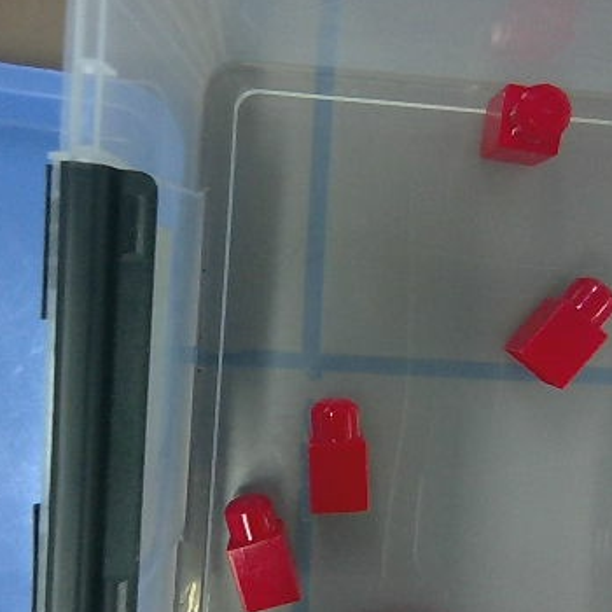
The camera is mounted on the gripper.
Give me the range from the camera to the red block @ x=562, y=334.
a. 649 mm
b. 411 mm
b. 411 mm
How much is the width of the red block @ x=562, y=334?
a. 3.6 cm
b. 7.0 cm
a. 3.6 cm
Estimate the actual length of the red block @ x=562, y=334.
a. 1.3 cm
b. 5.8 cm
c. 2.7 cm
b. 5.8 cm
